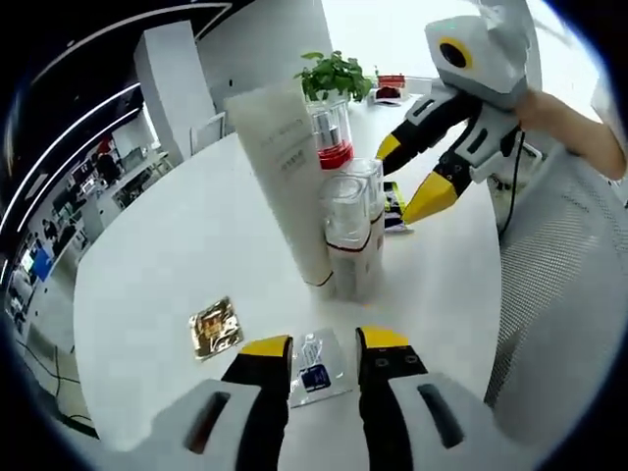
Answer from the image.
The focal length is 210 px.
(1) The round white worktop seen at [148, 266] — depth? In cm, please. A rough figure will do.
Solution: 29 cm
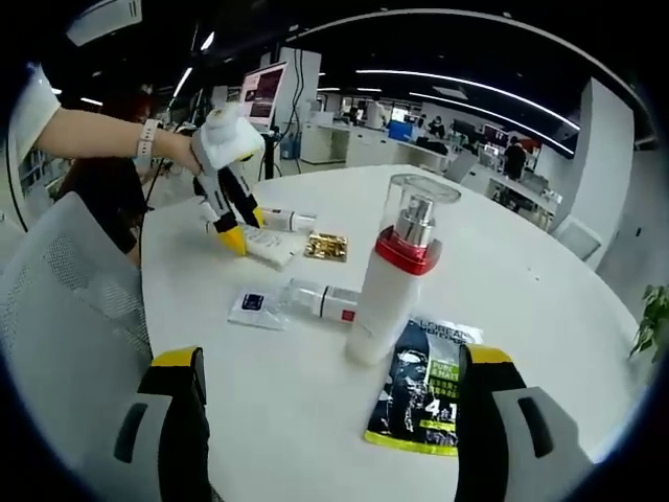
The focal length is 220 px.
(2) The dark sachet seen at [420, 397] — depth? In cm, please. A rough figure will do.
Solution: 15 cm
